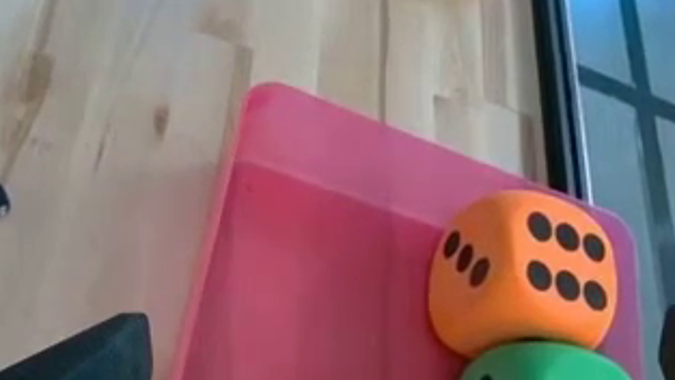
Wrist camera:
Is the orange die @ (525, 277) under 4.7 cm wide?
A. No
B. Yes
A.
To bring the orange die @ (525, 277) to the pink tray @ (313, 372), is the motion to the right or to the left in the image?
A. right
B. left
B.
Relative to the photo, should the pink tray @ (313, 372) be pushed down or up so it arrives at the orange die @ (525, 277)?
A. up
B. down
A.
